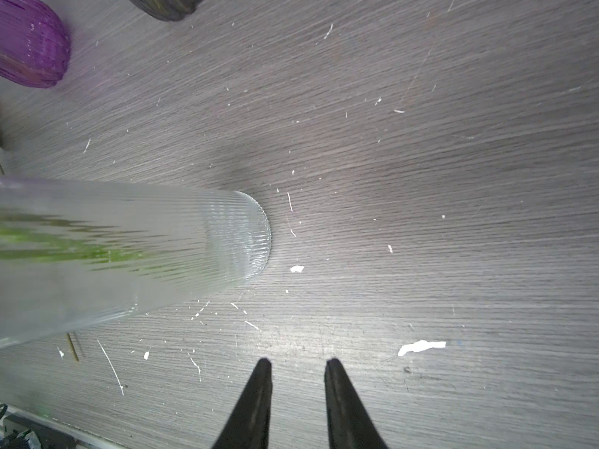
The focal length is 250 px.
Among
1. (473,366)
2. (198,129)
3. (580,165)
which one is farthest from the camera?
(198,129)

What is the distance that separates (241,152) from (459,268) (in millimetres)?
211

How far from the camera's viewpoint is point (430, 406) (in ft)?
0.607

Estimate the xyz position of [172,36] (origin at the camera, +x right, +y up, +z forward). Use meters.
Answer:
(-0.141, 0.196, 0.287)

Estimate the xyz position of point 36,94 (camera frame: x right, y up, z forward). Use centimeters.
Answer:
(-41.8, 19.3, 41.4)

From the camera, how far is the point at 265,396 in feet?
0.236

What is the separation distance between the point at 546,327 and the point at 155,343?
37.6 cm

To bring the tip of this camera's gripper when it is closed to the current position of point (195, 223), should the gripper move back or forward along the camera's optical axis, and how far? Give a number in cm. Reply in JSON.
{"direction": "forward", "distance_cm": 8.0}

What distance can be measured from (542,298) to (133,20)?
477 millimetres

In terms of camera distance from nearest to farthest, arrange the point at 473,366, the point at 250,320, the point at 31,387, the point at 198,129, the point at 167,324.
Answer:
the point at 473,366 < the point at 250,320 < the point at 198,129 < the point at 167,324 < the point at 31,387

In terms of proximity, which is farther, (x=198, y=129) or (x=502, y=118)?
(x=198, y=129)

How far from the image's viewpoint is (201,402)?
28.3 centimetres

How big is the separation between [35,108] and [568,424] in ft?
2.325

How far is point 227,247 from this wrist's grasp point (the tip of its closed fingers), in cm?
11.8

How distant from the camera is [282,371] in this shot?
0.783 feet

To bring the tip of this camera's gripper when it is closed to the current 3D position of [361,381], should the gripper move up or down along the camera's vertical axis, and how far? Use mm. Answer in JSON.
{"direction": "down", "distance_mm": 71}

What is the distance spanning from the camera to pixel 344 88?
207mm

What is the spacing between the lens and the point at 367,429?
61 mm

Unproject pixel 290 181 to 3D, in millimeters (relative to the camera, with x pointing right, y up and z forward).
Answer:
(-8, 37, 230)

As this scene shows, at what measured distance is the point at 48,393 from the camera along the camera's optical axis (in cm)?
42.5

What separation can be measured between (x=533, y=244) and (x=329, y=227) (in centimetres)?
13.9

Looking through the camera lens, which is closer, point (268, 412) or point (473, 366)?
point (268, 412)

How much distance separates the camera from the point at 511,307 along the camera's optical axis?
16.3 centimetres

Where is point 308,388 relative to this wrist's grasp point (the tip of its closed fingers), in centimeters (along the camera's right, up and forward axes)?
(0.5, -8.7, 13.2)

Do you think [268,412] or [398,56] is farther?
[398,56]

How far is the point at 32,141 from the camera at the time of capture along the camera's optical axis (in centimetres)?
42.3

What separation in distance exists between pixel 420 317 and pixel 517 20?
7.74 inches
